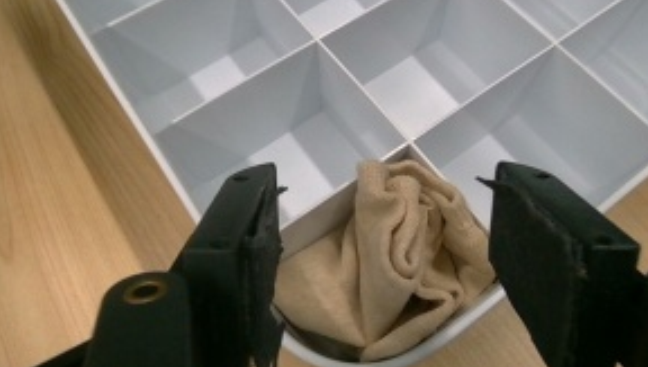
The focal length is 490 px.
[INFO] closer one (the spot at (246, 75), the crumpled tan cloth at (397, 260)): the crumpled tan cloth at (397, 260)
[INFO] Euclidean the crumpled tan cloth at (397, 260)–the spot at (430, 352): 3.3 centimeters
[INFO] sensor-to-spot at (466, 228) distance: 16.9 centimeters
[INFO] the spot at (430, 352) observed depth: 13.3 centimeters
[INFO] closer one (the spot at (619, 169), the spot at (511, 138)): the spot at (619, 169)
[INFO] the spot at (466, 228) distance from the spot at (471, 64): 12.2 centimeters
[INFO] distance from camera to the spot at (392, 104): 25.4 centimeters
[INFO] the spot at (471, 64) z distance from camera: 25.7 centimeters
